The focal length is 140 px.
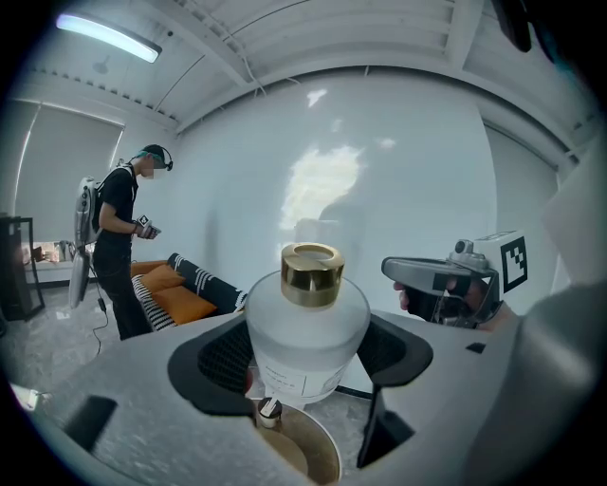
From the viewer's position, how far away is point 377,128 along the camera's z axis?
0.775 metres

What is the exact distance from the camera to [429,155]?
2.187ft

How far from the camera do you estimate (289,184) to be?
3.340ft

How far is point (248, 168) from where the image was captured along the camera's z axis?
3.842 feet

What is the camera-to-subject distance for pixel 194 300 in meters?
1.078

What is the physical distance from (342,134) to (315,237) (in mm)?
811

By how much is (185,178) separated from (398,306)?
284.5 centimetres

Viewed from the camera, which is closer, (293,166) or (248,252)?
(293,166)

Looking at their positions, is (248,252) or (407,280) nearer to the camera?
(407,280)

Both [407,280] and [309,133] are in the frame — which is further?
[309,133]

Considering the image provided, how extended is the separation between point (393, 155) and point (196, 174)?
217.0 cm

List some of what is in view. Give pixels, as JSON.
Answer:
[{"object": "tiny jar", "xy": [269, 410]}, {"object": "bottle", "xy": [306, 327]}]

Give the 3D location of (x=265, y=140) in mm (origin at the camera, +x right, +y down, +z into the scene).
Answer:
(-372, -928, 1106)

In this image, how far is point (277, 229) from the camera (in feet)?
3.476

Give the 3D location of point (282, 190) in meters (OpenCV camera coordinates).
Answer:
(-0.183, -0.398, 1.042)

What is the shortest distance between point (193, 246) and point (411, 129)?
241.4 centimetres

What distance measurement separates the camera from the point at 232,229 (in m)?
1.235

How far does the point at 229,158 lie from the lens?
4.186ft
